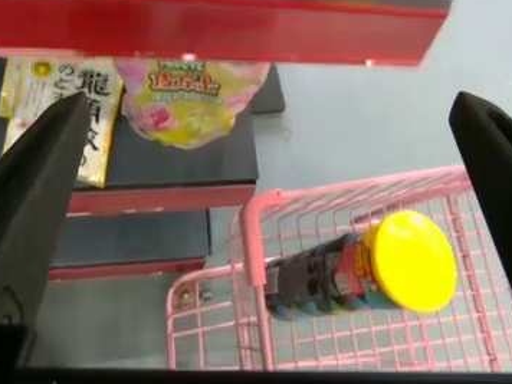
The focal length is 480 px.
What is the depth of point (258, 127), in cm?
127.3
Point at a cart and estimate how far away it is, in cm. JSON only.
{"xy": [225, 335], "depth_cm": 100.4}
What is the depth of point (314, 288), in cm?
39.8
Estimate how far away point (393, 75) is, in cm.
145.3
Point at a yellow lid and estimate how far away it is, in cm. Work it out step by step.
Pixel: (413, 263)
Edges: (398, 211), (426, 311)
Size in pixels = sqrt((426 - 398)^2 + (311 - 211)^2) = 104 px
Actual size ≈ 6.8 cm
Distance from the camera = focal length * actual size / size in pixels = 480 * 6.8 / 104 = 31.4 cm
